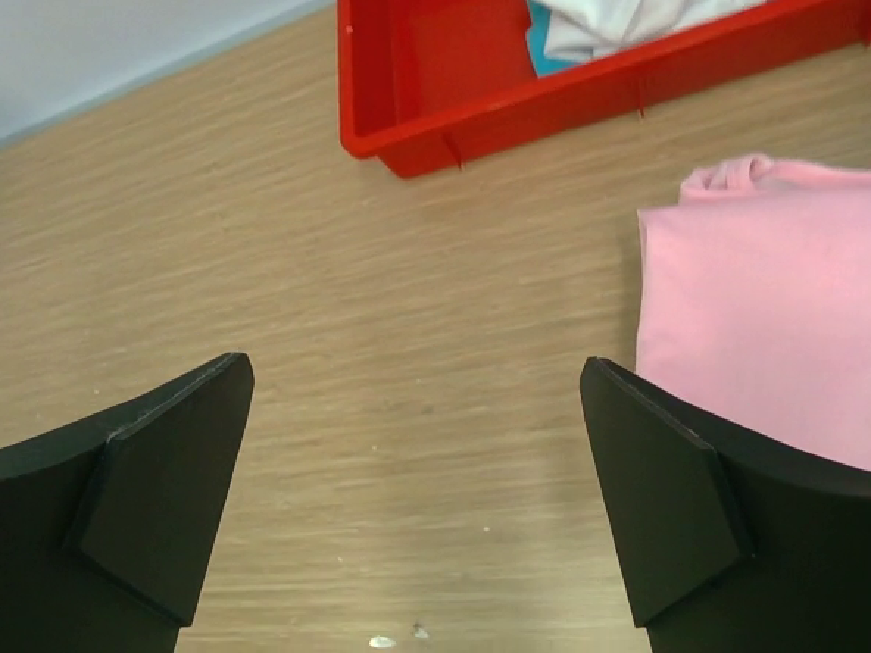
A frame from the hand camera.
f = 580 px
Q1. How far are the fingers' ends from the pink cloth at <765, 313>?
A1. about 22.5 cm

